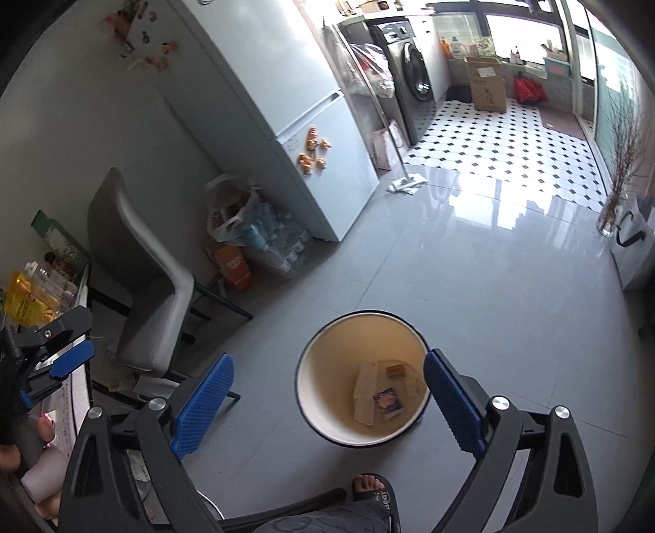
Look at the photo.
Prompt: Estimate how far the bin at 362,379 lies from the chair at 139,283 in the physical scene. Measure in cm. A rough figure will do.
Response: 98 cm

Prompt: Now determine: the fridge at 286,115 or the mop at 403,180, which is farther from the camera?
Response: the mop

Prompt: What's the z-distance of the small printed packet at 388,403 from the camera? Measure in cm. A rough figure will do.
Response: 55 cm

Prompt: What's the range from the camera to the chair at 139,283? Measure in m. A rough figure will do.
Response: 0.87 m

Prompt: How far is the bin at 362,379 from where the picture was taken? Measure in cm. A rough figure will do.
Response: 60 cm

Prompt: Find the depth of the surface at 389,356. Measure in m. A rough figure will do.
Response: 0.59 m

